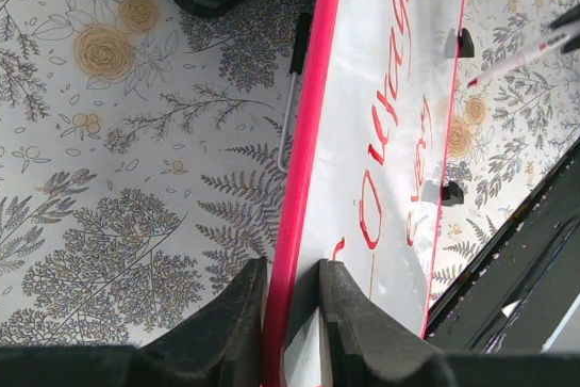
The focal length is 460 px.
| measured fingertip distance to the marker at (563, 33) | 231 mm. |
